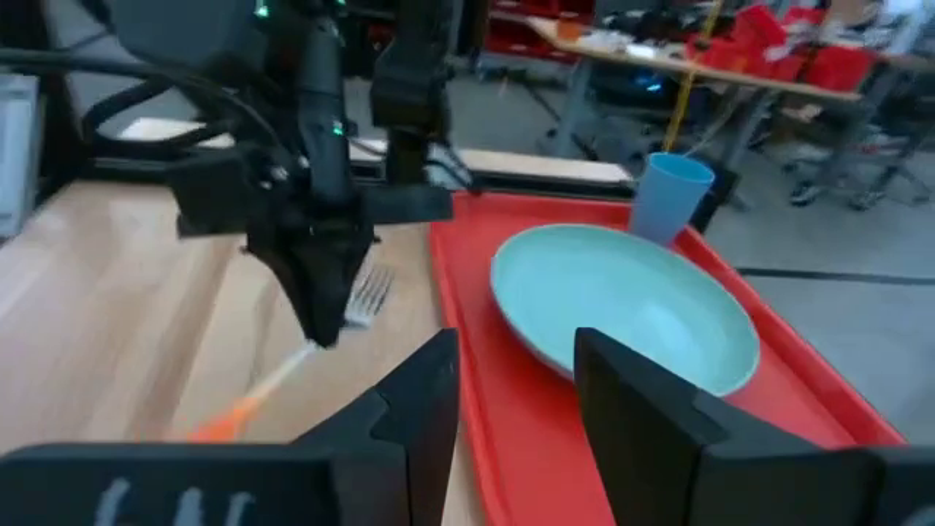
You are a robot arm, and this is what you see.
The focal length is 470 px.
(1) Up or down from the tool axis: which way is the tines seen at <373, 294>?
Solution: down
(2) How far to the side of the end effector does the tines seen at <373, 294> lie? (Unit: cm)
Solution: 9.9 left
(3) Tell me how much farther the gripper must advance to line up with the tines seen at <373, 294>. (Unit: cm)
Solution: 30.0
